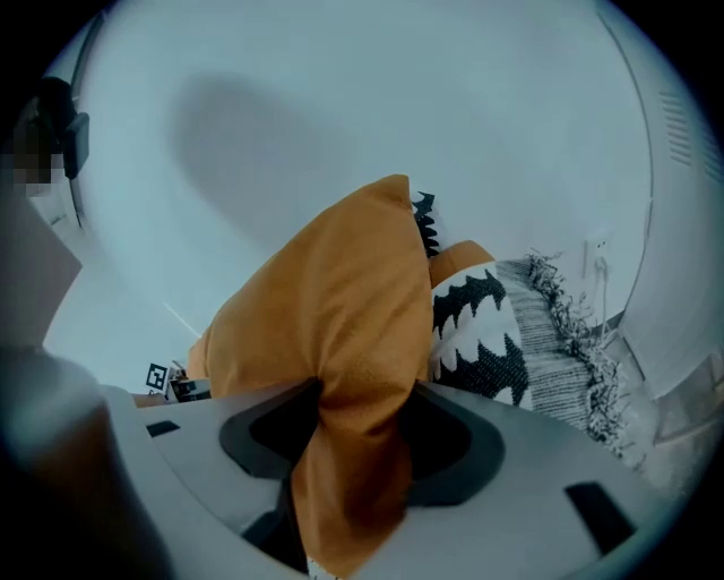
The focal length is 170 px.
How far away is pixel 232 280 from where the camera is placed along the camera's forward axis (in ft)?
1.254

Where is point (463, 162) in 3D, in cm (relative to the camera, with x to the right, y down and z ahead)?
(12.8, -16.4, 16.3)

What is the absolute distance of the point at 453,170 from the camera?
0.561ft

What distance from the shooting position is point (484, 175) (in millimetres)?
159

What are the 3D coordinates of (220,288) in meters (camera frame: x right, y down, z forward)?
(-0.412, -0.016, 0.417)

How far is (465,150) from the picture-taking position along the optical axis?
0.509 ft

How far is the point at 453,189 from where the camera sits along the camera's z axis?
181mm

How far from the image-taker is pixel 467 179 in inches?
6.68

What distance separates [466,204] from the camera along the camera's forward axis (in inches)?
7.15

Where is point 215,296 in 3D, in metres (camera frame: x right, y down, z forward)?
(-0.462, 0.008, 0.448)

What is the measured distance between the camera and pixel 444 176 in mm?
177

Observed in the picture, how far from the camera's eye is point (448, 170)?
173 mm
